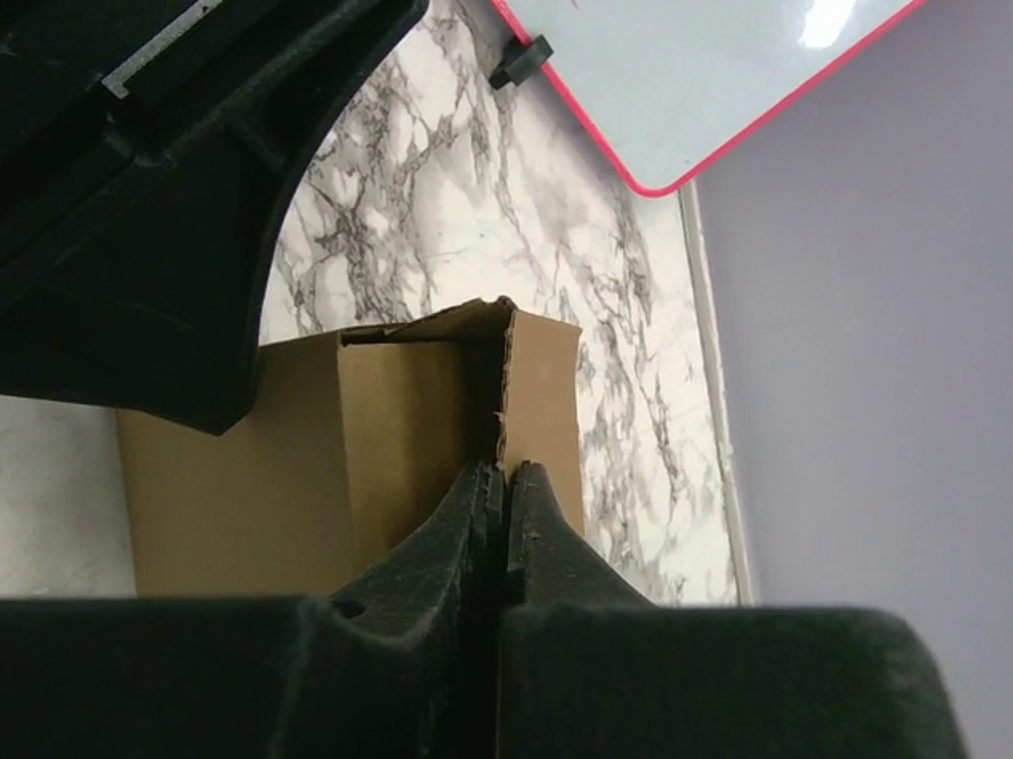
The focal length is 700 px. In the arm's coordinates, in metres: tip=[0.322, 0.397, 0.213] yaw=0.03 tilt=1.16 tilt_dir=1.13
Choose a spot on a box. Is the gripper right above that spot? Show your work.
Box: pixel (277, 504)
Spot straight below the gripper: (180, 465)
Offset right in the picture ≈ -0.024 m, ignoring height (the point only appears right of the landing spot because of the viewpoint)
Offset up in the picture ≈ -0.008 m
Picture right, in the arm's axes = (cos(yaw), sin(yaw)) = (cos(0.03), sin(0.03)) = (1.000, 0.030)
Picture up, in the arm's axes = (-sin(yaw), cos(yaw)) = (-0.030, 1.000)
Move = offset right · picture right + offset up · picture up = -0.024 · (1.000, 0.030) + (-0.008) · (-0.030, 1.000) = (-0.024, -0.009) m
Goal = tip + move = (0.322, 0.397) + (-0.024, -0.009) = (0.298, 0.388) m
Distance to move = √((-0.024)² + (-0.009)²) = 0.026 m
Lined up (within 0.02 m)? 0.026 ≥ 0.02, so no
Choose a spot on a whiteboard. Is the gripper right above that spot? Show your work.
Whiteboard: pixel (671, 72)
Spot straight below the gripper: (180, 465)
Offset right in the picture ≈ 0.261 m
Offset up in the picture ≈ 0.243 m
Picture right, in the arm's axes = (cos(yaw), sin(yaw)) = (cos(0.03), sin(0.03)) = (1.000, 0.030)
Picture up, in the arm's axes = (-sin(yaw), cos(yaw)) = (-0.030, 1.000)
Move = offset right · picture right + offset up · picture up = 0.261 · (1.000, 0.030) + 0.243 · (-0.030, 1.000) = (0.254, 0.251) m
Goal = tip + move = (0.322, 0.397) + (0.254, 0.251) = (0.576, 0.648) m
Distance to move = √(0.254² + 0.251²) = 0.357 m
Lined up (within 0.02 m)? 0.357 ≥ 0.02, so no
